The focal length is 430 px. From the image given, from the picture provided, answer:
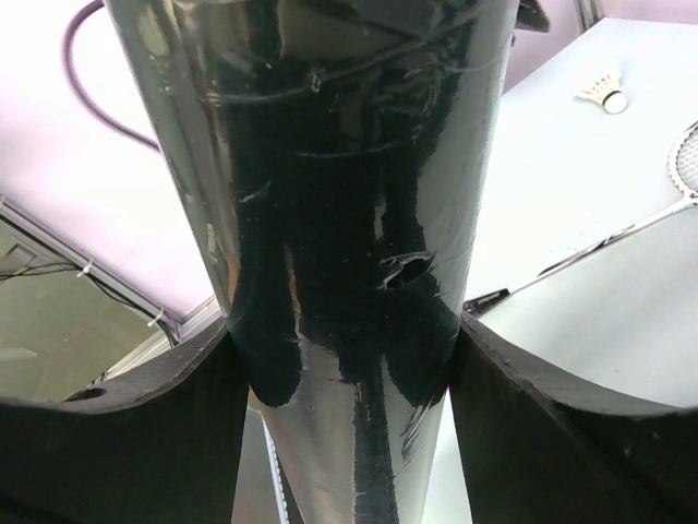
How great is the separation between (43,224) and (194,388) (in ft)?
2.614

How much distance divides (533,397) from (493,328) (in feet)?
1.449

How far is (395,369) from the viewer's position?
0.323ft

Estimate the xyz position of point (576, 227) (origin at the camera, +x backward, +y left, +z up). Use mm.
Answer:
(-517, -271, 45)

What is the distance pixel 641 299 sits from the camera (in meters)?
0.422

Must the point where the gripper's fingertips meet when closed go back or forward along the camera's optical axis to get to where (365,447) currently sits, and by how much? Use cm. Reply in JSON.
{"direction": "back", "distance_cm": 2.9}

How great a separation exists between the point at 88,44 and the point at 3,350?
32.11 inches

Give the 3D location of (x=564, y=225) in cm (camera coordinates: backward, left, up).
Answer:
(-52.8, -26.2, 4.9)

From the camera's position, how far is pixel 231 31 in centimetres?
5.4

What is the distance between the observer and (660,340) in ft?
1.281

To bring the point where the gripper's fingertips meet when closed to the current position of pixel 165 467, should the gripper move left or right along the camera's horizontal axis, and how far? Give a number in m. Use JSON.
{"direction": "left", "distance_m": 0.031}

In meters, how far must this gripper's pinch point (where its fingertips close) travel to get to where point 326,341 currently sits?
0.062

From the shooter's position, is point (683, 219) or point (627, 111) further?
point (627, 111)

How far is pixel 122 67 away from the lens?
62.7 cm

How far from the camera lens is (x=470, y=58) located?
0.061 meters

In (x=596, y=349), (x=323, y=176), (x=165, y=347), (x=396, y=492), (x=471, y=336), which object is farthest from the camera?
(x=165, y=347)

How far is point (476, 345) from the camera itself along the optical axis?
0.352 ft

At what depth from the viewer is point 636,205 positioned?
49.0 cm

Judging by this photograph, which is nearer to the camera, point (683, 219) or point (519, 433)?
point (519, 433)

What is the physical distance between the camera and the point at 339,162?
0.064 m

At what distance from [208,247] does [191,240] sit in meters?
0.784

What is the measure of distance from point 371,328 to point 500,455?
40 millimetres

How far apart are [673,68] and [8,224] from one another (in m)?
1.028

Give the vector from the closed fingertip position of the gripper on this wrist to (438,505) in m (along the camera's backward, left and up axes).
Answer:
(-0.257, -0.083, -0.215)

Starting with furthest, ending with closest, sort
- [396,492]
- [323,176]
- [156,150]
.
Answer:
[156,150]
[396,492]
[323,176]

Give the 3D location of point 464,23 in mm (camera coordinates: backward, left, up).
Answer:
(-58, -15, 33)
